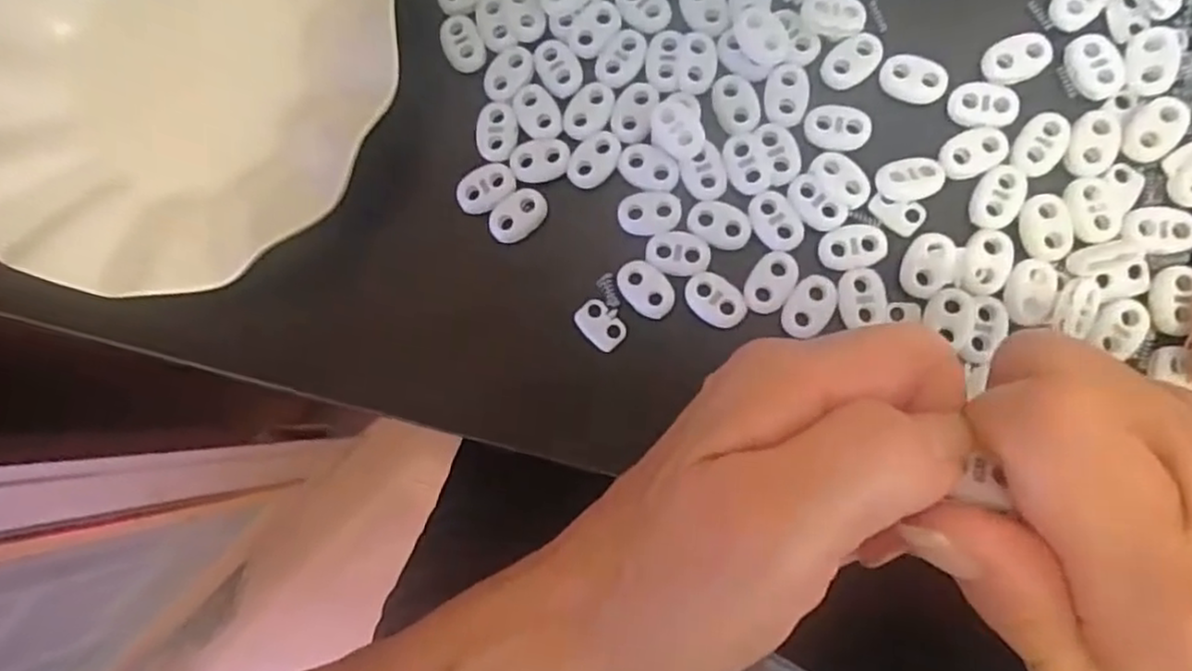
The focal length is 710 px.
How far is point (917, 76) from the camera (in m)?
0.24
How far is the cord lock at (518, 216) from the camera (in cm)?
25.8
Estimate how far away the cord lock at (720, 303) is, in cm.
24.5
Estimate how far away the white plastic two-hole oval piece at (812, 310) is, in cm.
24.2
